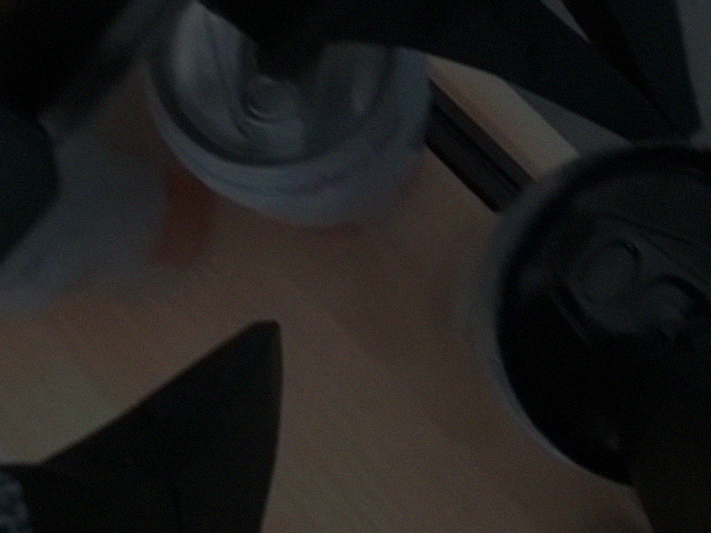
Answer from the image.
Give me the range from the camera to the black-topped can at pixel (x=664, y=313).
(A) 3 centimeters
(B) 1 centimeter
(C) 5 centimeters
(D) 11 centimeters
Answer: (D) 11 centimeters
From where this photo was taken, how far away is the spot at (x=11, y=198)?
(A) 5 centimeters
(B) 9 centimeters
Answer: (B) 9 centimeters
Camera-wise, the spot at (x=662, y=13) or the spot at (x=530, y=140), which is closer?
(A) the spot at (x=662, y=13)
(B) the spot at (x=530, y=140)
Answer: (A) the spot at (x=662, y=13)
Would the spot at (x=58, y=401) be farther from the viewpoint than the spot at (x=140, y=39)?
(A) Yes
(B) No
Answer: (A) Yes
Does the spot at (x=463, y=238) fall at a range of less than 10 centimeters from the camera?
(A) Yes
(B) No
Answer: (B) No
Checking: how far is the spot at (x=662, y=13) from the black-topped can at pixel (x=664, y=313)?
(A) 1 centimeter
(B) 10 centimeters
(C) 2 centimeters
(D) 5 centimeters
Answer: (D) 5 centimeters
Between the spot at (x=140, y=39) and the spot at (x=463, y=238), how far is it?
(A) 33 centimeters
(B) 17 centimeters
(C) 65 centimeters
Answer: (B) 17 centimeters
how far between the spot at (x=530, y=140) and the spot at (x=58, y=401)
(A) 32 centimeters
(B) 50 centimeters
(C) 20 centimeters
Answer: (C) 20 centimeters
